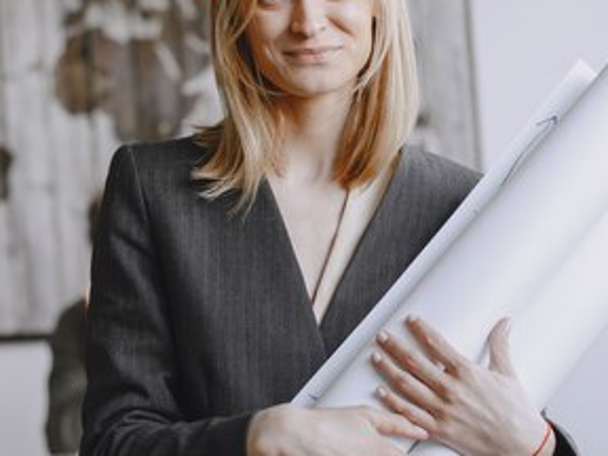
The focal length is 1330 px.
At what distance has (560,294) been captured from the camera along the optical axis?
1.16 metres

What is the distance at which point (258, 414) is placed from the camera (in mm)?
1050

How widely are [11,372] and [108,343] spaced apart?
108 inches

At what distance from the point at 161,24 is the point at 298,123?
251cm

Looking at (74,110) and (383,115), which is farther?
(74,110)

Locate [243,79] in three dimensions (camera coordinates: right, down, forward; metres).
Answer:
(-0.05, -0.13, 1.20)

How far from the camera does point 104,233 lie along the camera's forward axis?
3.89ft

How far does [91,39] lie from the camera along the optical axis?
369 centimetres

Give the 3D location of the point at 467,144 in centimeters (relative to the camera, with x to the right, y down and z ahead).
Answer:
(44, -22, 361)

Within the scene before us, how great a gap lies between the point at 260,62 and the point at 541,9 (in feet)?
8.30

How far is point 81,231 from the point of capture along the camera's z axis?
3728 millimetres

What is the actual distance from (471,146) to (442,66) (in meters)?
0.23

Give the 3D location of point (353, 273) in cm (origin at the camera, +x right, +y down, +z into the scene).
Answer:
(4, 4, 117)

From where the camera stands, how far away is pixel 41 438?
149 inches

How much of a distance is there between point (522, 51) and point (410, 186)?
2458 mm

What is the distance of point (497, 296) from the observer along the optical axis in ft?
3.64

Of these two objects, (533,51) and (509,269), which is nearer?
(509,269)

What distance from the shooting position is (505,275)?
111cm

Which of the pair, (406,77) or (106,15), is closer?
(406,77)

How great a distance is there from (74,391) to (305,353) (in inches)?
84.1

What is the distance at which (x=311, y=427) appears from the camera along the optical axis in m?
1.04
